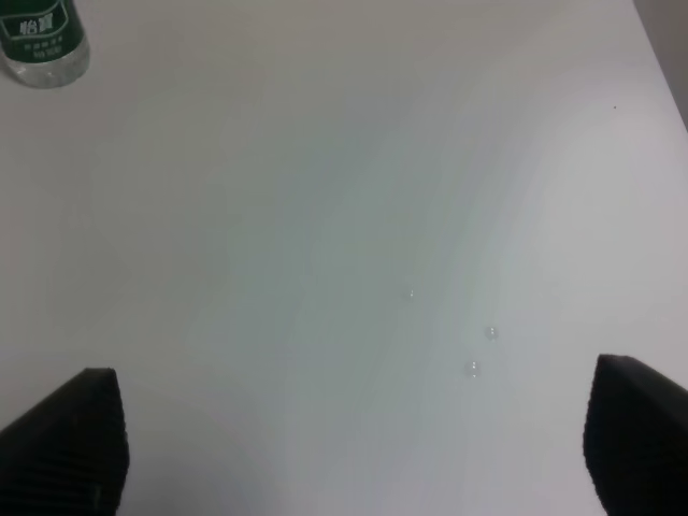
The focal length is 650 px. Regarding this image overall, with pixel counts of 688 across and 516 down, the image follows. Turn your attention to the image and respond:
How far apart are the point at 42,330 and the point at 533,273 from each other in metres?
0.28

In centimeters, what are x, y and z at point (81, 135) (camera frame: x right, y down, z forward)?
(-17.8, -8.3, 44.4)

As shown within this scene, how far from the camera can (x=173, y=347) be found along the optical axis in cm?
35.8

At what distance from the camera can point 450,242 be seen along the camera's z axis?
1.357 ft

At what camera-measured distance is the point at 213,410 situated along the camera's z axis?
1.114 feet

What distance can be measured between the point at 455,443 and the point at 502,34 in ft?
1.16

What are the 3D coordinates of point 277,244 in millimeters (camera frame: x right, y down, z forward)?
(-42, -9, 403)

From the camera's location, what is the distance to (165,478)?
0.32 meters

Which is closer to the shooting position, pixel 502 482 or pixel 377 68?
pixel 502 482

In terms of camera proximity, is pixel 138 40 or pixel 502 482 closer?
pixel 502 482

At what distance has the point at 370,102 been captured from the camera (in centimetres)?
48.4

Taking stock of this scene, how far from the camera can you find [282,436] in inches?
13.13

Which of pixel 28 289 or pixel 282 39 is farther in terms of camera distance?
pixel 282 39

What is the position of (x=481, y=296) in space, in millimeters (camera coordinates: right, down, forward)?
(81, 22, 392)

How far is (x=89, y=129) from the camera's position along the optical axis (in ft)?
1.47

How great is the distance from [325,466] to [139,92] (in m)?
0.30

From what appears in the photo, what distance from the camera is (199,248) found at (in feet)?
1.30

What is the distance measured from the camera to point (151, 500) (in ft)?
1.02

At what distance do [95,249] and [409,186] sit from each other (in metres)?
0.20

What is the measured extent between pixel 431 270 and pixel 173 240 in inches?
6.23

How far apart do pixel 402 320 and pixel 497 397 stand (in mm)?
67
